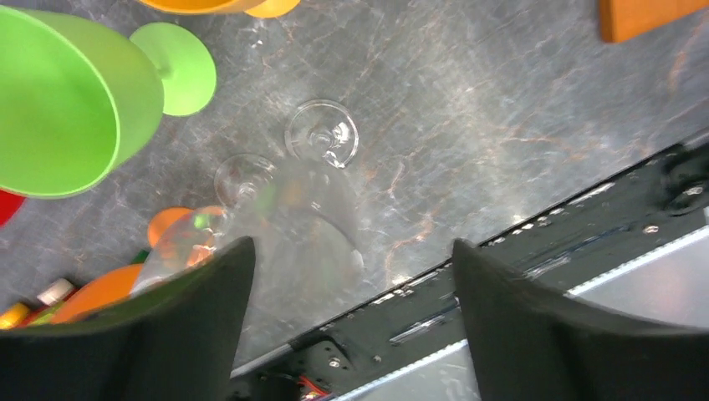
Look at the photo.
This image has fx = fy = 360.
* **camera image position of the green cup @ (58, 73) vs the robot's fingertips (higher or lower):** higher
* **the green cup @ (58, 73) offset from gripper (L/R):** 18 cm left
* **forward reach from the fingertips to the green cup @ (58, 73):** 12 cm
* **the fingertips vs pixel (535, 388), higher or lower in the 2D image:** higher
